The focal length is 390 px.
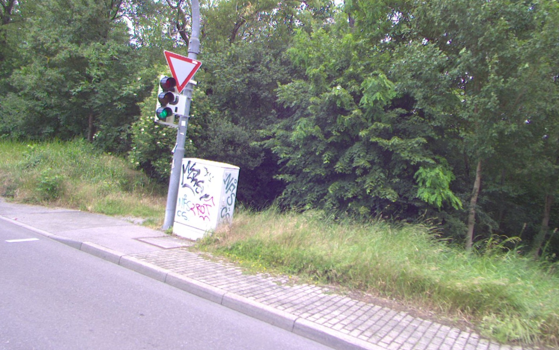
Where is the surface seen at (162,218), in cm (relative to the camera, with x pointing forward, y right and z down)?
(892, -264, 95)

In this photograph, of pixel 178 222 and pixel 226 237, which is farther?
pixel 178 222

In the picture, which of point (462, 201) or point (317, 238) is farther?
point (462, 201)

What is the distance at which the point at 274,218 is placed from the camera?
9.48 metres

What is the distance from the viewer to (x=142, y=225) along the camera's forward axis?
28.0 feet

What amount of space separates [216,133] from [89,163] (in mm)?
4034

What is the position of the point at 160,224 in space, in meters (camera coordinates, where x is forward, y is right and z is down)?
(8.65, -2.59, 1.04)

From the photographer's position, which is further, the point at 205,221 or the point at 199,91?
the point at 199,91

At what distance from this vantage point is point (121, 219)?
911 centimetres

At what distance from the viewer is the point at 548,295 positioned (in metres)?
5.18

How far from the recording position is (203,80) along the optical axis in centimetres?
1359

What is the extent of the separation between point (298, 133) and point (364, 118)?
185cm

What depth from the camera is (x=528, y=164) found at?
7.98 m

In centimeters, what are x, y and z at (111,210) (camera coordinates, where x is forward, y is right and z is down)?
(967, -407, 82)

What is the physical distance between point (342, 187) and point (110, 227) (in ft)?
18.1

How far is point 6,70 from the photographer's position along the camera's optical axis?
2016cm

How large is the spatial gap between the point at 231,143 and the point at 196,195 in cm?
629

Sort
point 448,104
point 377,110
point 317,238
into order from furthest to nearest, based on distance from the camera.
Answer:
1. point 377,110
2. point 448,104
3. point 317,238

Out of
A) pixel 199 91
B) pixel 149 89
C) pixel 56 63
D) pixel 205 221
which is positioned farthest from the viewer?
pixel 56 63

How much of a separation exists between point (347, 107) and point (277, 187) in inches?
257

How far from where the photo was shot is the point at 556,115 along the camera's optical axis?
8363mm

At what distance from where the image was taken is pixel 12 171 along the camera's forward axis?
11.1 meters

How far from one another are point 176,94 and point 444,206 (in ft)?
20.6
